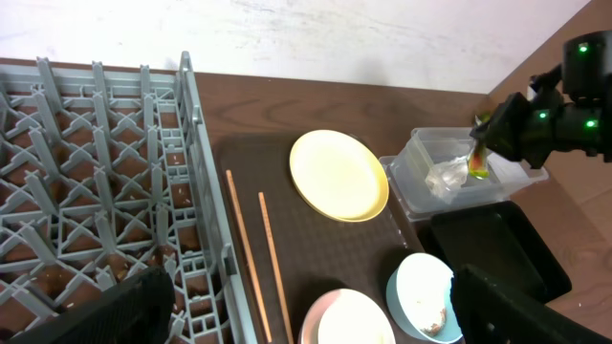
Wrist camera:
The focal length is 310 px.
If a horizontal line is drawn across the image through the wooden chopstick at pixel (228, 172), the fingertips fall below it.
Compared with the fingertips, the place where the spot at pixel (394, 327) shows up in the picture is lower.
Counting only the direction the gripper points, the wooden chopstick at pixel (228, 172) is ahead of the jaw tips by 34.5 cm.
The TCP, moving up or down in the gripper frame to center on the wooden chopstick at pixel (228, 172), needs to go 13.2 cm down.
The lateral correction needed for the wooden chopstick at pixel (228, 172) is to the left.
